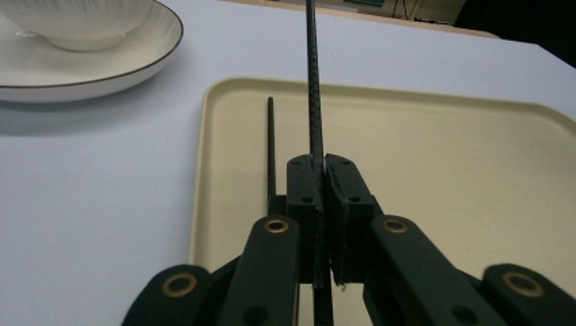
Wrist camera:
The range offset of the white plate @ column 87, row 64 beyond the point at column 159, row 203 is 6.6 cm.
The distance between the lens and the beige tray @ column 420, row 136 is 25.2 cm.
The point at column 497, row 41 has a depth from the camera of 50.0 cm.
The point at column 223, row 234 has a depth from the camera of 15.4 cm.
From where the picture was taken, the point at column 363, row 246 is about 7.2 cm away.
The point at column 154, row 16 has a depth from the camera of 26.7 cm.
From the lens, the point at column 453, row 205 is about 20.2 cm away.
